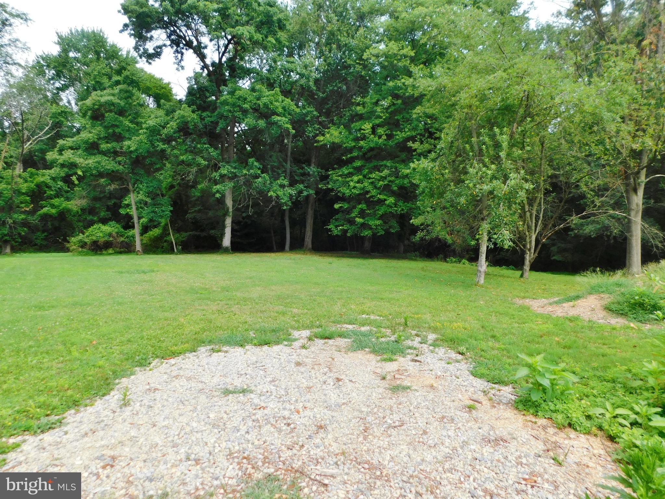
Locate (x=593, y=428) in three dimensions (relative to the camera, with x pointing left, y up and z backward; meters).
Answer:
(-2.43, -1.68, -3.15)

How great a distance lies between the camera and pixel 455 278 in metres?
14.5

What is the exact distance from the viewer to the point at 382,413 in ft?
11.4

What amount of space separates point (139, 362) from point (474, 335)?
547cm

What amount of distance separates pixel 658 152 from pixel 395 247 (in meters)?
19.4

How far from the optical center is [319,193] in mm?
30812

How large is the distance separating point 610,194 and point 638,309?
48.8ft

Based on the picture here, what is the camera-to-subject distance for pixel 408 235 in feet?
97.4

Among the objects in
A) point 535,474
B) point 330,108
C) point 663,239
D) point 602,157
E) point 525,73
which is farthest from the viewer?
point 330,108

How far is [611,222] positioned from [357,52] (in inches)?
778

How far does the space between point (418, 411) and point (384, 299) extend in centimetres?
612

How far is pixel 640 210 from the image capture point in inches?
575

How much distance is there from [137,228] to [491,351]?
940 inches

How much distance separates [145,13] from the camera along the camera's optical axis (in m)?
20.7

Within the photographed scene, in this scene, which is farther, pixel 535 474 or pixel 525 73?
pixel 525 73

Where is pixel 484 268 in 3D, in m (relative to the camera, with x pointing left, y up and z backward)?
(-5.79, -0.73, -12.82)

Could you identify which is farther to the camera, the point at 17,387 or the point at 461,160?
the point at 461,160

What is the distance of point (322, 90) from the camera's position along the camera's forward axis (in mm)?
27203

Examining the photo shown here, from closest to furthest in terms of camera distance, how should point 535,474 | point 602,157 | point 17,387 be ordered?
point 535,474
point 17,387
point 602,157

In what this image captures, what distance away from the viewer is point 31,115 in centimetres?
2608

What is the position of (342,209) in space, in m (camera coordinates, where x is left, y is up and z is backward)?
(-0.79, 3.30, -28.00)

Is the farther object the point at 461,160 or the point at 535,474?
the point at 461,160

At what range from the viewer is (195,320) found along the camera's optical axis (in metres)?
6.96
